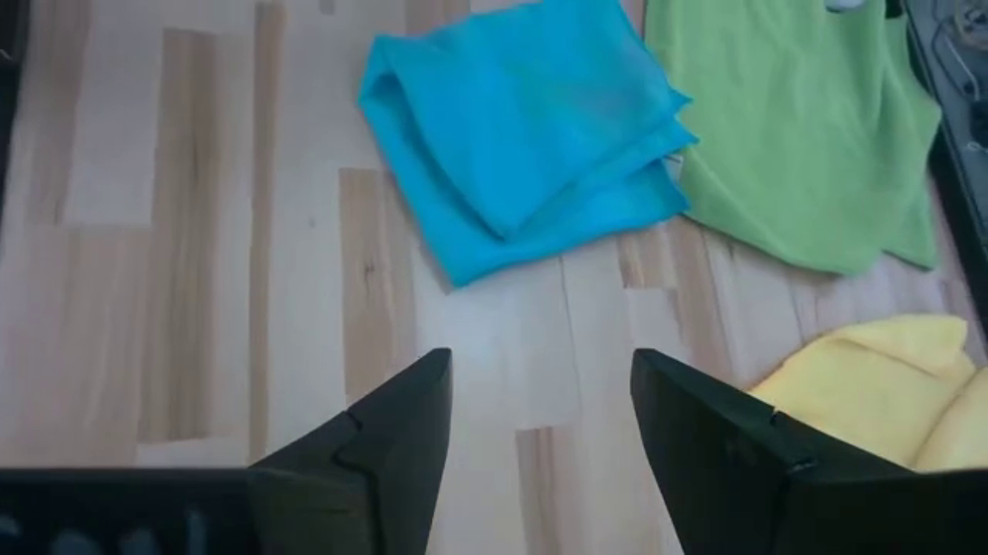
Is the teal towel at 517,131 within 0.7 inches of the gripper's line of approach? Answer yes or no. no
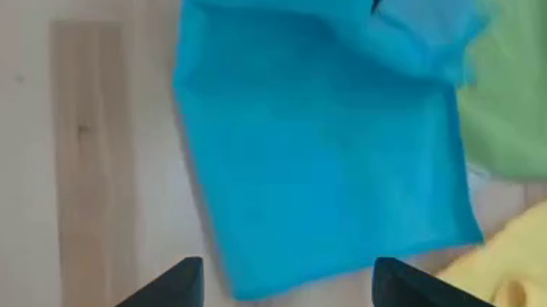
Is the teal towel at 316,132 within 2 inches of the gripper's line of approach? Answer yes or no. yes
